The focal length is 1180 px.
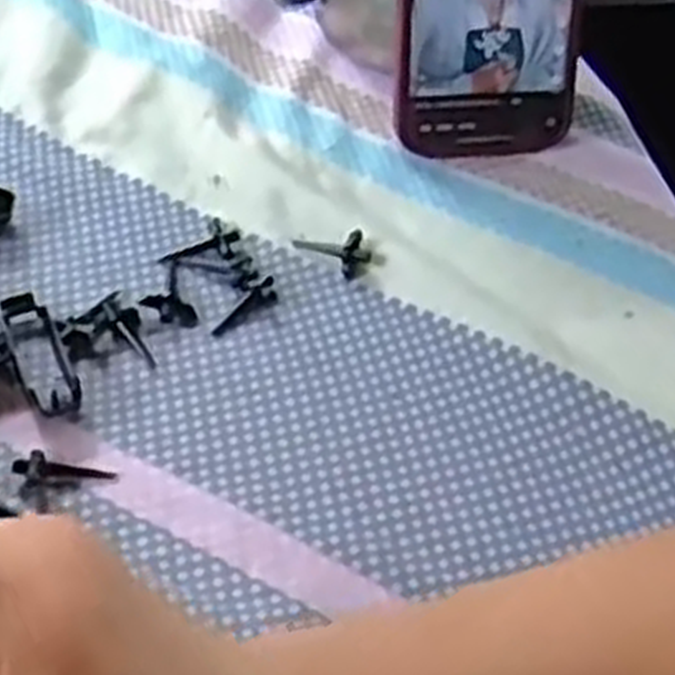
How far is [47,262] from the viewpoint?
433mm

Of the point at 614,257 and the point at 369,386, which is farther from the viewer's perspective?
the point at 614,257

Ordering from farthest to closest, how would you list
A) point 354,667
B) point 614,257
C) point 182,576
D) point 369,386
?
1. point 614,257
2. point 369,386
3. point 182,576
4. point 354,667

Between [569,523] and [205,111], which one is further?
[205,111]

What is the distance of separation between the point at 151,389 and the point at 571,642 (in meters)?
0.178

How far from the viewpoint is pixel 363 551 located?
37.1 cm

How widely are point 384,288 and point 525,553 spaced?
114mm

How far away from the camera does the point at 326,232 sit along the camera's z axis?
0.451 m

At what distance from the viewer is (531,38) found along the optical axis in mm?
484

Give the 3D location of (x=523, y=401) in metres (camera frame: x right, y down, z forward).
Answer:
(0.064, 0.022, 0.412)

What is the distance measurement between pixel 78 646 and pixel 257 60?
362 mm

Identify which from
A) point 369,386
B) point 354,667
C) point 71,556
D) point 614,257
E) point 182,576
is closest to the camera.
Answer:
point 71,556

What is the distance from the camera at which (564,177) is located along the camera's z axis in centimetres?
49.8

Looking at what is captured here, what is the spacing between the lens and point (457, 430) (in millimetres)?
404

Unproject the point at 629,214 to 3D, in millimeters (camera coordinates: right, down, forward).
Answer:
(119, -50, 483)

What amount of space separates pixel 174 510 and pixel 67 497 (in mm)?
34

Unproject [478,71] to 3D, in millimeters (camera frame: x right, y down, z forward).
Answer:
(58, -109, 483)

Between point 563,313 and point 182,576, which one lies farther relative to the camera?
point 563,313

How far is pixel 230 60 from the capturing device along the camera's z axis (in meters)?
0.521

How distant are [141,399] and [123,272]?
0.058 meters

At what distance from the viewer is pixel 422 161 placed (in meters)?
0.494

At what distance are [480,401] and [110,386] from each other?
0.416ft

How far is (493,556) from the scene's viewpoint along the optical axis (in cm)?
37.5
